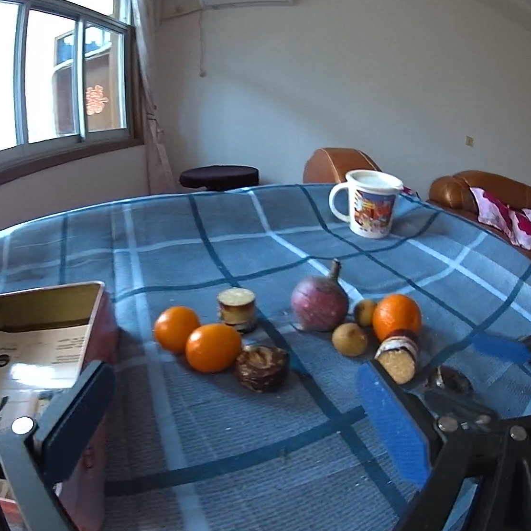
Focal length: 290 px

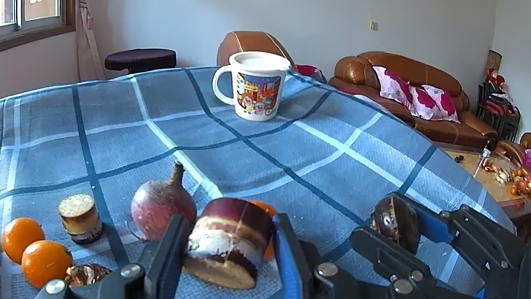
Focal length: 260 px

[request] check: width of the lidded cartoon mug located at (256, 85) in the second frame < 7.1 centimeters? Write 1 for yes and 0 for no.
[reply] 0
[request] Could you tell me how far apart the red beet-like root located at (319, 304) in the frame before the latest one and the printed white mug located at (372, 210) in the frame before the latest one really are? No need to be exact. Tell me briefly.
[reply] Roughly 27 centimeters in a straight line.
